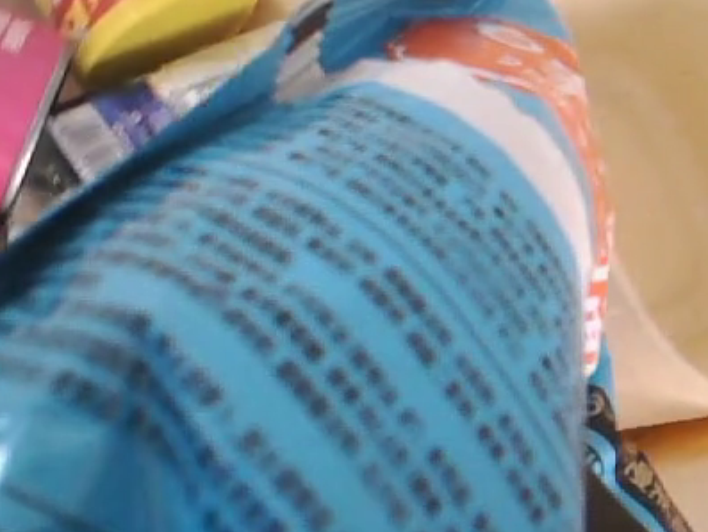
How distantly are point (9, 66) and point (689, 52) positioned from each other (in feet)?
1.11

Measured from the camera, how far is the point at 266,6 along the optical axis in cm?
33.8

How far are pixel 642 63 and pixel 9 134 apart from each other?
333mm

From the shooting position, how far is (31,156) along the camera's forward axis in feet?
0.87

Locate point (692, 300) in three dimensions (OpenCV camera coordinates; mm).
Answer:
(173, 18, 438)

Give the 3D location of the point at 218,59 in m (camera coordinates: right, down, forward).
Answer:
(-0.047, -0.073, 0.314)

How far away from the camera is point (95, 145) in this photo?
28.9 centimetres

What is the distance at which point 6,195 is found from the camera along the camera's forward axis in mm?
269

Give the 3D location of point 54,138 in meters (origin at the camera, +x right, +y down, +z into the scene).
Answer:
(-0.092, -0.040, 0.283)

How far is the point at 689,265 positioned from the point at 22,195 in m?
0.33

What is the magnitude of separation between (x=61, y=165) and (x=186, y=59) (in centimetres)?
6.0

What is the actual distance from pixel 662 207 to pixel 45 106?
321 millimetres

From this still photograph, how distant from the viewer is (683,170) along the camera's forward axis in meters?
0.47

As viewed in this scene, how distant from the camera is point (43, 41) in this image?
0.27 meters

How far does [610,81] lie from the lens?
463 millimetres

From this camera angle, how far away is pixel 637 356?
255 mm

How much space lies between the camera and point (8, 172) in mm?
265

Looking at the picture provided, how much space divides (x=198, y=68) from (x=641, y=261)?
9.73 inches
